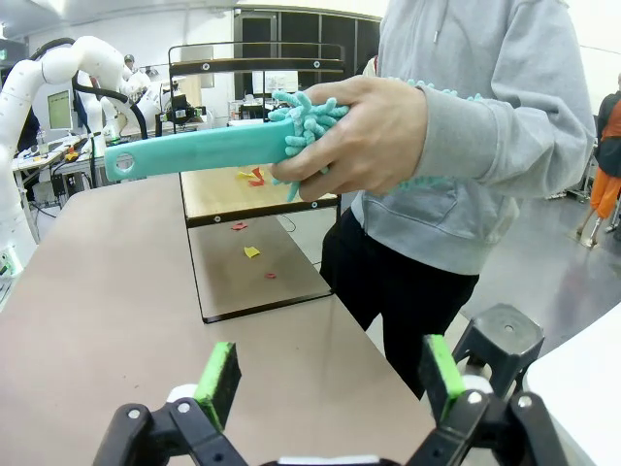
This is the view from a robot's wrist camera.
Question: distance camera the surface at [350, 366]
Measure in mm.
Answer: 410 millimeters

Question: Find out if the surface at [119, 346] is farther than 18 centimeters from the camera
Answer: Yes

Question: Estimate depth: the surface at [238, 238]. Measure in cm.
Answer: 71.8 centimeters

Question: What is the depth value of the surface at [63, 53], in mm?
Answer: 697 millimeters

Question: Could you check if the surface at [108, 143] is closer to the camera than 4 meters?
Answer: Yes

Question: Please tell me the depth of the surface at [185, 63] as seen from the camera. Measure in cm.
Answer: 32.9 centimeters

